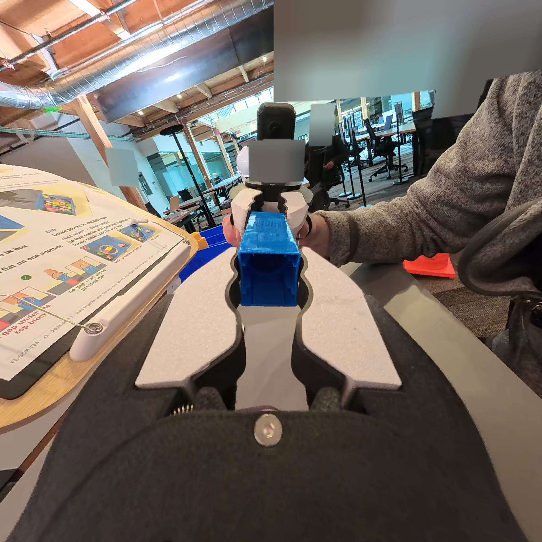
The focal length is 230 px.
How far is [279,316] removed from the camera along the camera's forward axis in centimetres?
41.1

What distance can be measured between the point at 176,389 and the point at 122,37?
4860 millimetres

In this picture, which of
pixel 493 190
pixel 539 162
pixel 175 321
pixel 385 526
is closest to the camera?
pixel 385 526

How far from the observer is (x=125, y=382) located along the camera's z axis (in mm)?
62

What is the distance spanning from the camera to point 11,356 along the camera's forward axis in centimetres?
15.7

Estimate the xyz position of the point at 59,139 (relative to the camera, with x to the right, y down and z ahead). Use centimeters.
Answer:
(-448.3, -279.0, 482.4)

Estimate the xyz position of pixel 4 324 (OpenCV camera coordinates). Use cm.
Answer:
(-19.8, 3.9, 17.0)

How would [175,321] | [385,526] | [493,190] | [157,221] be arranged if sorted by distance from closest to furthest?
1. [385,526]
2. [175,321]
3. [493,190]
4. [157,221]

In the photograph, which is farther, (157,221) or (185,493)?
(157,221)

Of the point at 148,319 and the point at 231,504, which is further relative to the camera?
the point at 148,319

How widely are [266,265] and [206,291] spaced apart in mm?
46

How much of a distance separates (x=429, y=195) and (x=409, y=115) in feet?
18.488

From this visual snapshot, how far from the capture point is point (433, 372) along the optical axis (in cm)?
6.5

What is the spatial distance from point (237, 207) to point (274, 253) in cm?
12.7

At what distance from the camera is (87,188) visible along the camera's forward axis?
1.202ft

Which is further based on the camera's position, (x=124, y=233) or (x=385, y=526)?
(x=124, y=233)

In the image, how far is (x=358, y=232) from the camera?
1.271 feet

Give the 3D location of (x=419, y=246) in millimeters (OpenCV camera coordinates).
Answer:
(265, -45, 413)

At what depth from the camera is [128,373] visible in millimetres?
64

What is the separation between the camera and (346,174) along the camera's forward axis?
492.1 cm

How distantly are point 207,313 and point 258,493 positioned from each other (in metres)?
0.053

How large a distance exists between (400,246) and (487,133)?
18.0 cm

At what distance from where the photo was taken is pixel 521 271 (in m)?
0.302
